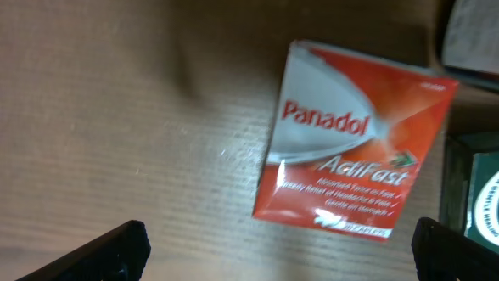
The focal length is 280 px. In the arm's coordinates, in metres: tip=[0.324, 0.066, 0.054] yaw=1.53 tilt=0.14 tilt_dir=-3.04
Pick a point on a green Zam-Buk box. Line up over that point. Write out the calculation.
Green Zam-Buk box: at (493, 177)
Where the gripper would land: (273, 183)
Error right in the picture: about 0.106 m
Error up in the picture: about 0.003 m
Picture right, in the arm's axes = (cos(yaw), sin(yaw)) = (cos(1.53), sin(1.53)) = (0.041, 0.999)
Picture up, in the arm's axes = (-sin(yaw), cos(yaw)) = (-0.999, 0.041)
Move = error right * picture right + error up * picture up = 0.106 * (0.041, 0.999) + 0.003 * (-0.999, 0.041) = (0.001, 0.106) m
Goal = tip + move = (0.324, 0.066) + (0.001, 0.106) = (0.325, 0.172) m
Length of the move = sqrt(0.001^2 + 0.106^2) = 0.106 m
Lined up already (within 0.02 m)? 0.106 >= 0.02, so no
